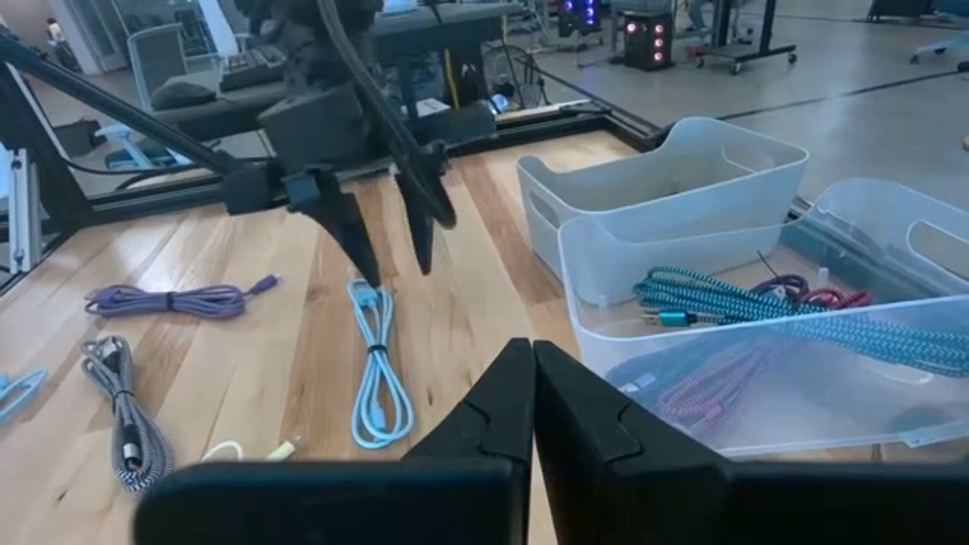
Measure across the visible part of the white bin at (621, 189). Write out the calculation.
Real size ~ 21.4 cm
Edge pixels: (527, 220), (807, 154)
Size in the image = sqrt((807 - 527)**2 + (220 - 154)**2) = 288 px
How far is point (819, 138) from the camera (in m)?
2.649
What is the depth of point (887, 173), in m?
2.226
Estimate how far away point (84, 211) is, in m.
0.627
